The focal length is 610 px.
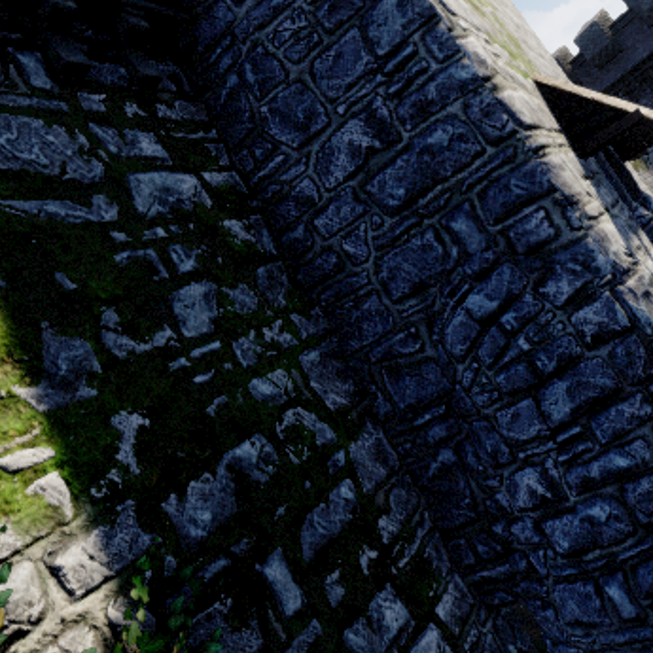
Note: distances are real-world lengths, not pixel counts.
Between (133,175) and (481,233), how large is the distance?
349 centimetres

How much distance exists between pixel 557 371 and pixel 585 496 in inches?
41.9

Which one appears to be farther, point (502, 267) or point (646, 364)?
point (502, 267)

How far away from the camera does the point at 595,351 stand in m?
5.60

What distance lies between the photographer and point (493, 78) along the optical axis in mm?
5851

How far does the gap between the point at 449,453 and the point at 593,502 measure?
1.49 meters

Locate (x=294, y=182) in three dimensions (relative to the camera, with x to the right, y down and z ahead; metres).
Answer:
(-0.39, -1.72, 6.93)

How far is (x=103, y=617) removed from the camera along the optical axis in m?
3.89

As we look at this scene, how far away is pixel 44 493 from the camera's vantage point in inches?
154

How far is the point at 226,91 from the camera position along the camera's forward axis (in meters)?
7.11

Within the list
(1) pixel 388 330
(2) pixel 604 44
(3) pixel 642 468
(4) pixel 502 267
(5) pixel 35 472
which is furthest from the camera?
(2) pixel 604 44

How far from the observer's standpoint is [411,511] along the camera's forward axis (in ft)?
22.1

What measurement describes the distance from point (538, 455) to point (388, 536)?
1.62 m

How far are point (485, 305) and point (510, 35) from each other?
5.47 metres

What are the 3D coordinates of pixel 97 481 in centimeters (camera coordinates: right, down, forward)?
(-155, 100, 420)

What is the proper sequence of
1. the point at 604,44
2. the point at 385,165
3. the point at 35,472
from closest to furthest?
the point at 35,472, the point at 385,165, the point at 604,44

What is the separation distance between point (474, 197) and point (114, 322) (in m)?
3.59

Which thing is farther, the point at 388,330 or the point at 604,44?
the point at 604,44

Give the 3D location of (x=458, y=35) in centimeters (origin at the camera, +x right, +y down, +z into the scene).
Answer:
(135, -298, 585)

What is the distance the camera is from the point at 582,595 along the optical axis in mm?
5913

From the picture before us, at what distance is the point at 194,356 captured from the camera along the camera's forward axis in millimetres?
5330

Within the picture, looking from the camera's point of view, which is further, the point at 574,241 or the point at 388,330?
the point at 388,330

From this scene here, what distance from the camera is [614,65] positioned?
1057 inches
